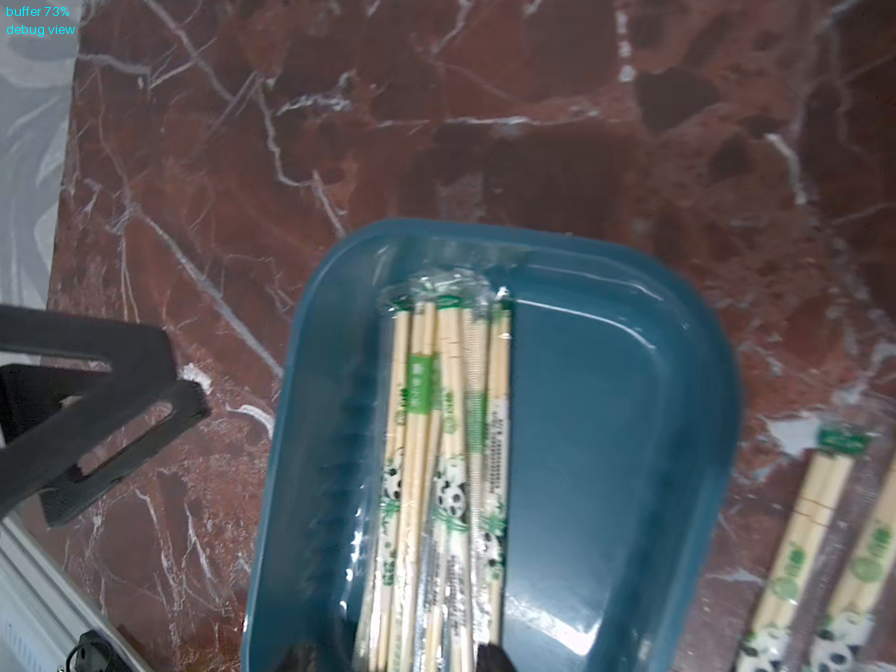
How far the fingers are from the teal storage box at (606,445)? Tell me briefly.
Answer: The distance separating the teal storage box at (606,445) from the fingertips is 5.9 inches.
